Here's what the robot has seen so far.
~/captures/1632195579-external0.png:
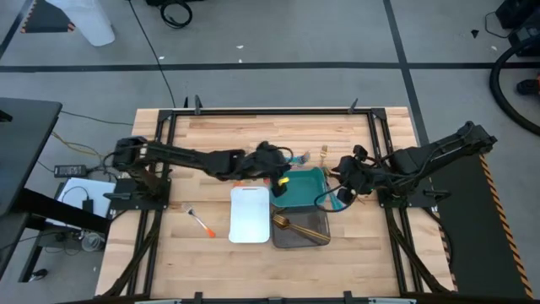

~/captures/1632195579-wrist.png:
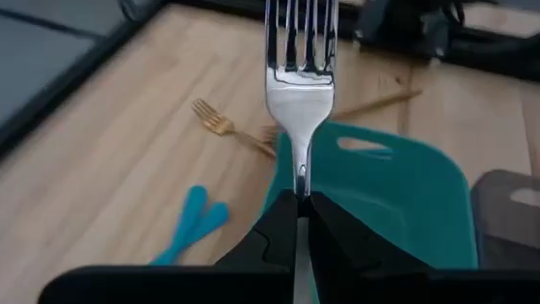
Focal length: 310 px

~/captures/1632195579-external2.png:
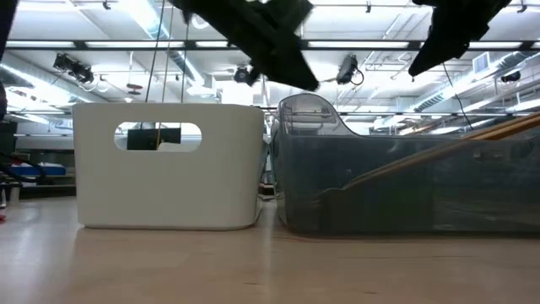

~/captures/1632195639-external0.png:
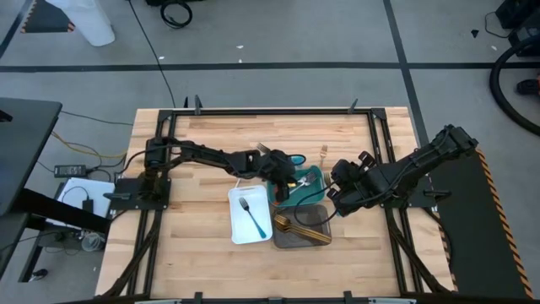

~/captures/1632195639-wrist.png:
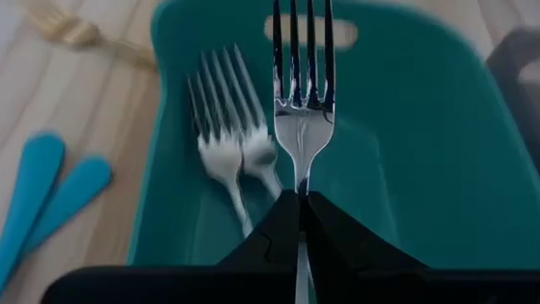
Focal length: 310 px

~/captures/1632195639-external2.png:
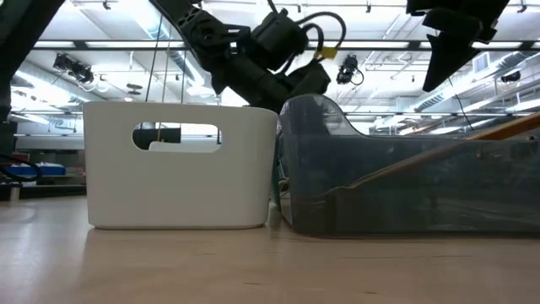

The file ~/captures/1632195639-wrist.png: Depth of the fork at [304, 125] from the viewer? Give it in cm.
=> Looks like 11.1 centimetres.
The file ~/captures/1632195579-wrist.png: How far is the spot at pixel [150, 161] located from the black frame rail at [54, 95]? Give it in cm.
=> Roughly 16.0 centimetres.
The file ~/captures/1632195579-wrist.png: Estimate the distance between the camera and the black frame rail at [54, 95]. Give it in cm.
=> Somewhere near 38.2 centimetres.
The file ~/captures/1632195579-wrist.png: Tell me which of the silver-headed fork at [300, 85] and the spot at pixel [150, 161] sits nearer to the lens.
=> The silver-headed fork at [300, 85], it seems.
